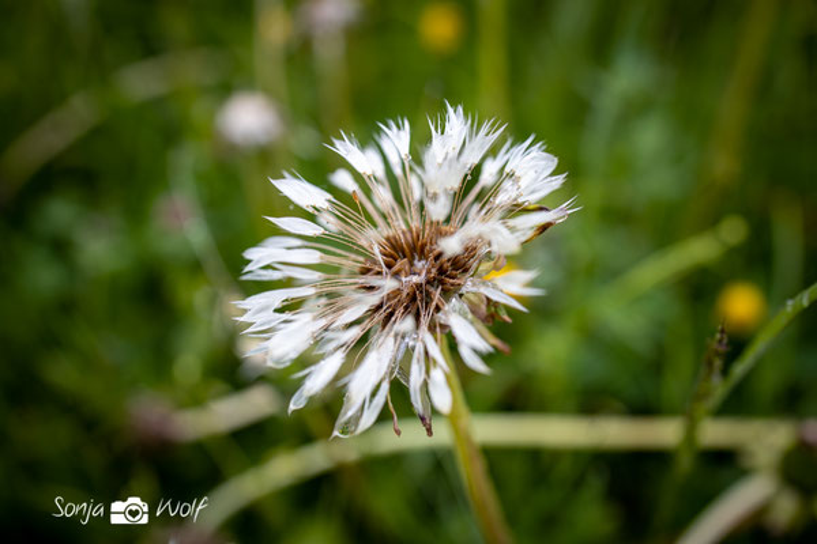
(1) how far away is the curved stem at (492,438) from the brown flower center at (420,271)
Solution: Approximately 5.4 centimetres.
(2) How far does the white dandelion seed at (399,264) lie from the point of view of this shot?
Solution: Approximately 10.5 centimetres.
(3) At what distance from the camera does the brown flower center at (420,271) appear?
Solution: Approximately 10.4 centimetres.
